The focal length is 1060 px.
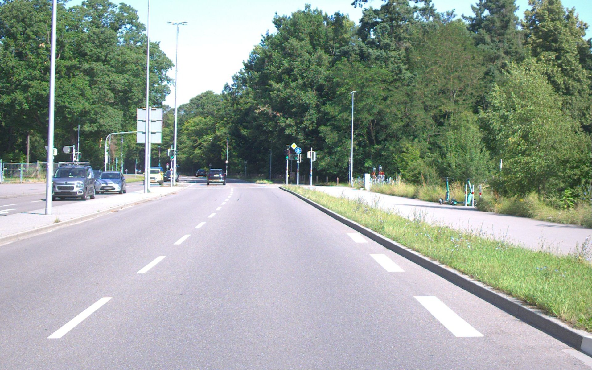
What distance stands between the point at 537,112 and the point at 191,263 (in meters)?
24.8

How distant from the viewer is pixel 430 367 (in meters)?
8.23

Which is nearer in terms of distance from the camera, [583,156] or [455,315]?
[455,315]

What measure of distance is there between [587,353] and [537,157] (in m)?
30.4

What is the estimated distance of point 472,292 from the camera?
1301 centimetres

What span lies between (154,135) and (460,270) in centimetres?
5092

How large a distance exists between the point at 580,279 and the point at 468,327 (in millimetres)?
2683

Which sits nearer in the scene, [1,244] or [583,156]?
[1,244]

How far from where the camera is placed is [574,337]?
9132 millimetres

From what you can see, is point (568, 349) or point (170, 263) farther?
point (170, 263)

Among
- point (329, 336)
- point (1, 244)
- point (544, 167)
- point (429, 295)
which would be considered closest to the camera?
point (329, 336)

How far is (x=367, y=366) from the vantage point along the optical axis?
8.20 m

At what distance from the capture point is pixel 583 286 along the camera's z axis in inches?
466

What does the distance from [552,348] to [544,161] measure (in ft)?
99.4

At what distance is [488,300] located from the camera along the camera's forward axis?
40.2 ft

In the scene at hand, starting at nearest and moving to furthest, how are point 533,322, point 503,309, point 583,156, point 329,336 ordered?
point 329,336, point 533,322, point 503,309, point 583,156

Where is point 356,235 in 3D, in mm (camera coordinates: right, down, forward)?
(1412, 1200, 23739)

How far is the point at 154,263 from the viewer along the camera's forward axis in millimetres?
17119

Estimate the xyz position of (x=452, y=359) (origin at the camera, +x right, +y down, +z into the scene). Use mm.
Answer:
(1283, 1433, 8552)

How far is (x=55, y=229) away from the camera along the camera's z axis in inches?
1045

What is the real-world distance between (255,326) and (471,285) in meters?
4.03

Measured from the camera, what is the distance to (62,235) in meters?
24.7

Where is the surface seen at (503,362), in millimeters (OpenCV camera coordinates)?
(1658, 1428, 8362)
